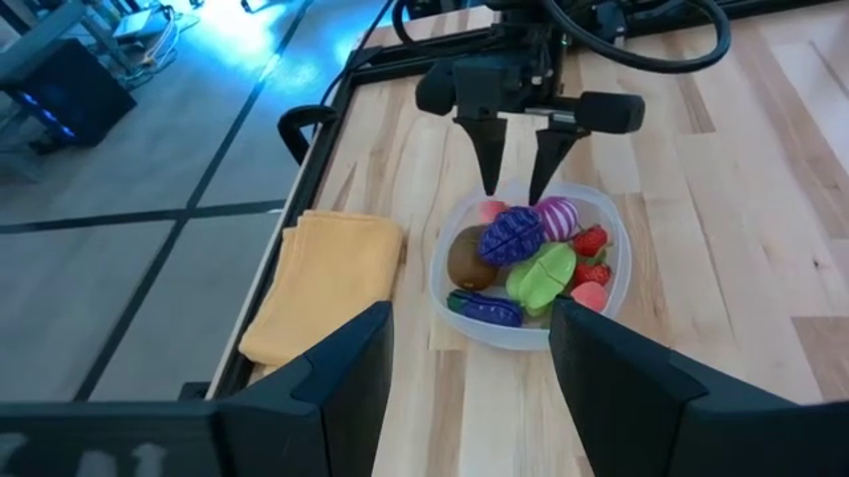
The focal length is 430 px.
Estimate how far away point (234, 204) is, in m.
2.03
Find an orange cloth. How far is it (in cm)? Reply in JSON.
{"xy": [337, 264], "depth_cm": 46.7}
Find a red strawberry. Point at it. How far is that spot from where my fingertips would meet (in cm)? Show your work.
Where the fingertips would meet: at (468, 318), depth ≈ 11.0 cm
Red strawberry: at (590, 240), depth ≈ 39.5 cm
Forward = object depth - fingertip depth = 39.5 - 11.0 = 28.5 cm
Right of the fingertips ≈ 13.9 cm
Down from the fingertips ≈ -2.1 cm
Distance = √(forward² + right² + down²) = √(28.5² + 13.9² + (-2.1)²) = 31.8 cm
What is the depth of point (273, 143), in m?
2.27
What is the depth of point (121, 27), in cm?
379.8
